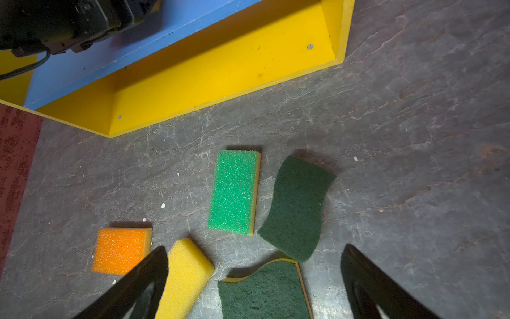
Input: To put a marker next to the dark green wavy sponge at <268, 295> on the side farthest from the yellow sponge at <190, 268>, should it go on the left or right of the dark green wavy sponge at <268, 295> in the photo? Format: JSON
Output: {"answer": "right"}
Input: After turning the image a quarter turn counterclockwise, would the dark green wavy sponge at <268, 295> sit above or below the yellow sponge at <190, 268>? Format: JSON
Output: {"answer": "above"}
